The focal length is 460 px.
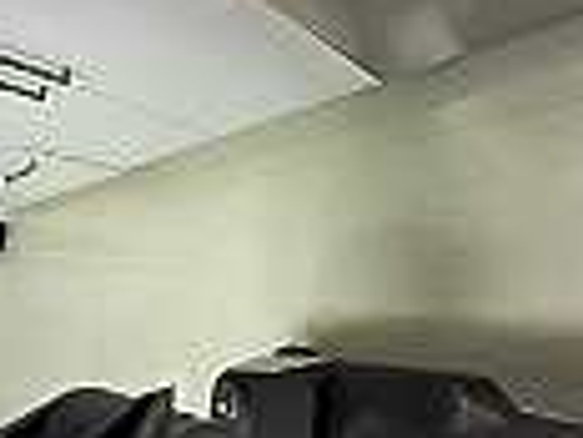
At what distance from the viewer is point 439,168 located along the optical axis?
2.976 ft

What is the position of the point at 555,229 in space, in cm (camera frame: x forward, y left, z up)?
(78.7, -42.6, -1.6)

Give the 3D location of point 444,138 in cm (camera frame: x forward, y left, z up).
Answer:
(90.6, -29.2, 15.5)

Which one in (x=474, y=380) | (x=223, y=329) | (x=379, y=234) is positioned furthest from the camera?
(x=223, y=329)

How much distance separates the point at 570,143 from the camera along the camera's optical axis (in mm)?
787

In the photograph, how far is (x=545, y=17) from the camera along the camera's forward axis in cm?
70.7

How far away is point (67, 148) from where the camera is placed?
124.5 cm

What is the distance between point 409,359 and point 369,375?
0.21 metres

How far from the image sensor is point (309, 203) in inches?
42.84

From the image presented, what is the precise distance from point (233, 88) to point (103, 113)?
0.33m

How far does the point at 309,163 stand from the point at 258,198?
0.586 ft

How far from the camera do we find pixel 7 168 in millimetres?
1443

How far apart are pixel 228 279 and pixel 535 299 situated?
0.72 meters

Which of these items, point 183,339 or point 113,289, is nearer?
point 183,339

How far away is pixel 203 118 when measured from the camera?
3.404 feet

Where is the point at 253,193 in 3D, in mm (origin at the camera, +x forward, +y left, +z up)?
(1212, 102, 67)

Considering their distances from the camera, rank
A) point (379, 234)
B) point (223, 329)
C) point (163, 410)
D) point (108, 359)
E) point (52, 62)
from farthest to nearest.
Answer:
point (108, 359), point (223, 329), point (379, 234), point (52, 62), point (163, 410)

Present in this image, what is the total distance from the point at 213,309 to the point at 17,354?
1408 mm

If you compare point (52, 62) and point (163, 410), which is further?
point (52, 62)

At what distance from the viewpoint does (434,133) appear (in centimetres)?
92.0

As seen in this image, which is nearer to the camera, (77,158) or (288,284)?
(288,284)

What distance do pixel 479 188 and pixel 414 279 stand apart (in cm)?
20.6

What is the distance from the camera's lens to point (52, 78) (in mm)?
797
